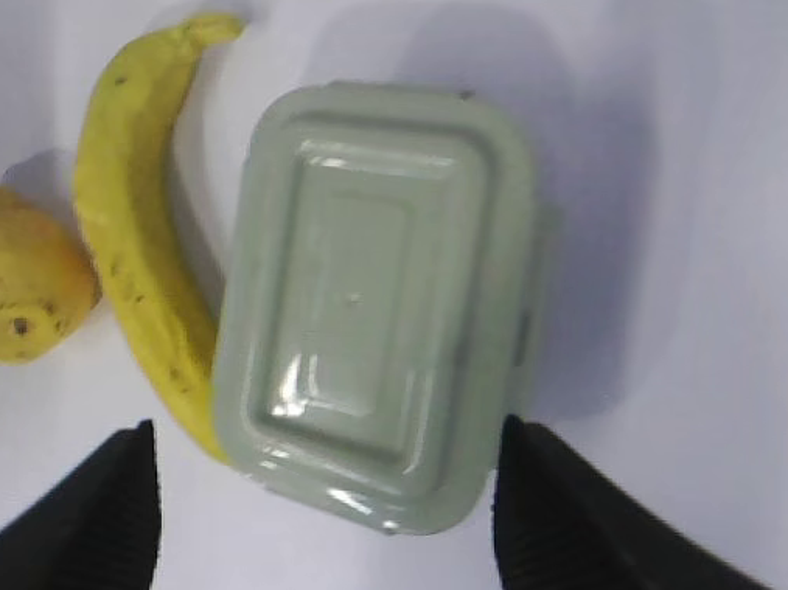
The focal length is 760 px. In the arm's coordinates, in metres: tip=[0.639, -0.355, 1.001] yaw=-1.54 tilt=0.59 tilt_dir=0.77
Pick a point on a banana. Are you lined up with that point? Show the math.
Banana: pixel (137, 97)
Spot straight below the gripper: (477, 396)
Gap right in the picture ≈ -0.148 m
Gap up in the picture ≈ 0.117 m
Picture right, in the arm's axes = (cos(yaw), sin(yaw)) = (cos(-1.54), sin(-1.54)) = (0.031, -1.000)
Picture up, in the arm's axes = (-sin(yaw), cos(yaw)) = (1.000, 0.031)
Move = gap right × picture right + gap up × picture up = -0.148 × (0.031, -1.000) + 0.117 × (1.000, 0.031) = (0.112, 0.152) m
Goal = tip + move = (0.639, -0.355) + (0.112, 0.152) = (0.751, -0.203) m
Length of the move = √(0.112² + 0.152²) = 0.189 m
Lined up (within 0.02 m)? 0.189 ≥ 0.02, so no
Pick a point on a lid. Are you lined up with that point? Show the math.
Lid: pixel (376, 306)
Spot straight below the gripper: (477, 396)
Gap right in the picture ≈ -0.032 m
Gap up in the picture ≈ 0.028 m
Picture right, in the arm's axes = (cos(yaw), sin(yaw)) = (cos(-1.54), sin(-1.54)) = (0.031, -1.000)
Picture up, in the arm's axes = (-sin(yaw), cos(yaw)) = (1.000, 0.031)
Move = gap right × picture right + gap up × picture up = -0.032 × (0.031, -1.000) + 0.028 × (1.000, 0.031) = (0.027, 0.033) m
Goal = tip + move = (0.639, -0.355) + (0.027, 0.033) = (0.666, -0.322) m
Length of the move = √(0.027² + 0.033²) = 0.043 m
Lined up (within 0.02 m)? 0.043 ≥ 0.02, so no
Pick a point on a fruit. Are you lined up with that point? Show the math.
Fruit: pixel (10, 283)
Spot straight below the gripper: (477, 396)
Gap right in the picture ≈ -0.198 m
Gap up in the picture ≈ 0.039 m
Picture right, in the arm's axes = (cos(yaw), sin(yaw)) = (cos(-1.54), sin(-1.54)) = (0.031, -1.000)
Picture up, in the arm's axes = (-sin(yaw), cos(yaw)) = (1.000, 0.031)
Move = gap right × picture right + gap up × picture up = -0.198 × (0.031, -1.000) + 0.039 × (1.000, 0.031) = (0.033, 0.199) m
Goal = tip + move = (0.639, -0.355) + (0.033, 0.199) = (0.672, -0.156) m
Length of the move = √(0.033² + 0.199²) = 0.202 m
Lined up (within 0.02 m)? 0.202 ≥ 0.02, so no
